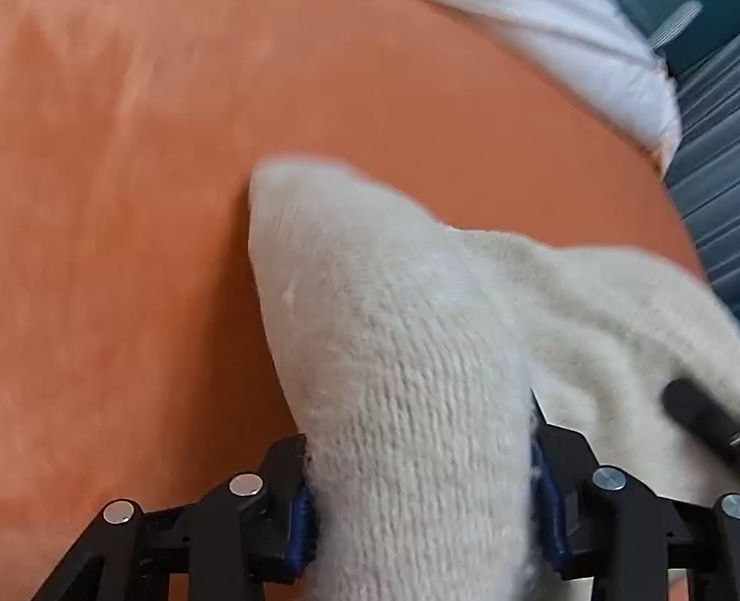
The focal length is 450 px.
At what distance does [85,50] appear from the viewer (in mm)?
245

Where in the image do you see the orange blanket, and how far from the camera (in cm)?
[62,136], 21.8 cm

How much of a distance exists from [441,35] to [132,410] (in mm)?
707

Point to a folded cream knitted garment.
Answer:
[412, 391]

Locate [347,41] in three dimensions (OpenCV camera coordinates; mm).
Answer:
(-34, -297, 459)

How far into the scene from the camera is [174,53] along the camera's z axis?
0.298 metres

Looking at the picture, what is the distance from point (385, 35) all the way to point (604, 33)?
81.5 centimetres

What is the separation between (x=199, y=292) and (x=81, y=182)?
100 mm

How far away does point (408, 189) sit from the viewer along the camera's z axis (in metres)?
0.398

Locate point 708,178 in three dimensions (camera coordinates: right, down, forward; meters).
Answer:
(1.544, -0.560, 1.587)

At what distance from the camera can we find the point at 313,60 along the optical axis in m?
0.401

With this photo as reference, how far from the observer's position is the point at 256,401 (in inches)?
9.17

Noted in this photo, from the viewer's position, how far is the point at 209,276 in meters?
0.247

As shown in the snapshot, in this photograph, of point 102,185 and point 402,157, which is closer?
point 102,185

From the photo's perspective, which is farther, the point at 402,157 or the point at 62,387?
the point at 402,157

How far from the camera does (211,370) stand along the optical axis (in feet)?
0.739

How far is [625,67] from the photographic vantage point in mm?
1010

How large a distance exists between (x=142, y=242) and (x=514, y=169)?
1.602ft

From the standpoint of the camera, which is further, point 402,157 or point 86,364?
point 402,157
